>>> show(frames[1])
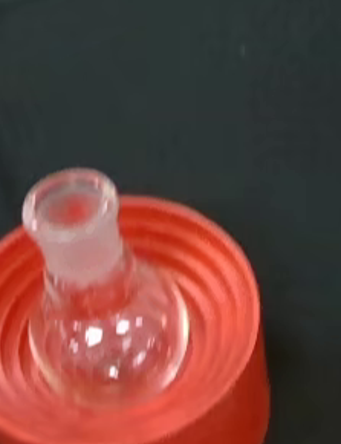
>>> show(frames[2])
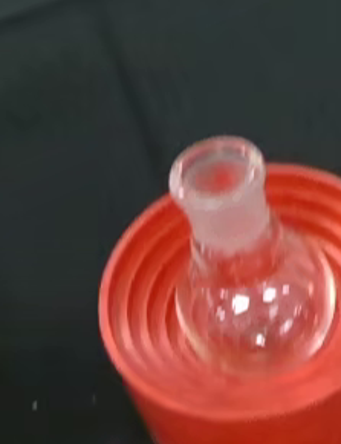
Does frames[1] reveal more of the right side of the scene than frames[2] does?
Yes
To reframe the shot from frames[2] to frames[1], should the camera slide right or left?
Right
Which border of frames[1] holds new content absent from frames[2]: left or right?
Right
